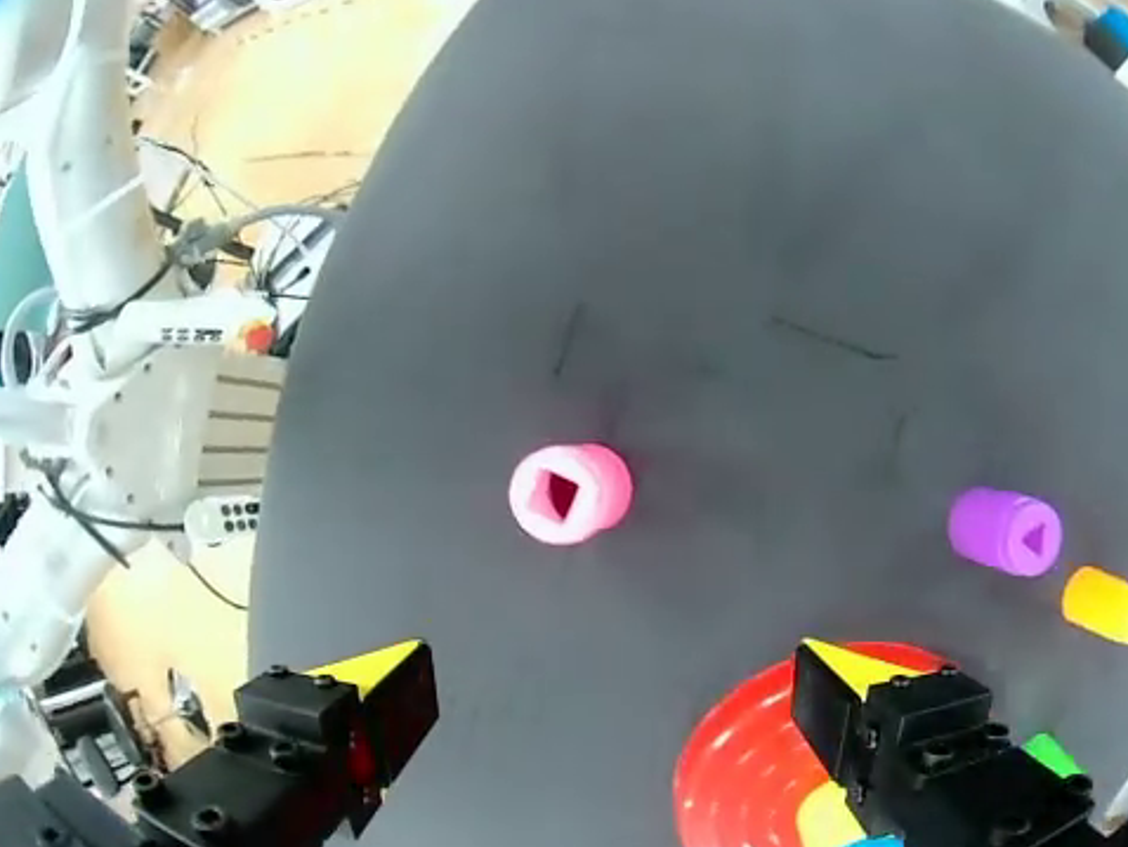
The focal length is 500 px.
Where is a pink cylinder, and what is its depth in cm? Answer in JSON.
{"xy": [572, 489], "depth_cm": 19.2}
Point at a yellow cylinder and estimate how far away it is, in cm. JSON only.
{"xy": [829, 826], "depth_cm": 16.8}
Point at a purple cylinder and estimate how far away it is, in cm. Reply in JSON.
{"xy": [1006, 532], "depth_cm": 15.6}
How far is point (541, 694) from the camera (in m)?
0.24
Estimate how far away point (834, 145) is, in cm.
19.8
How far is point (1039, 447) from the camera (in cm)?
18.5
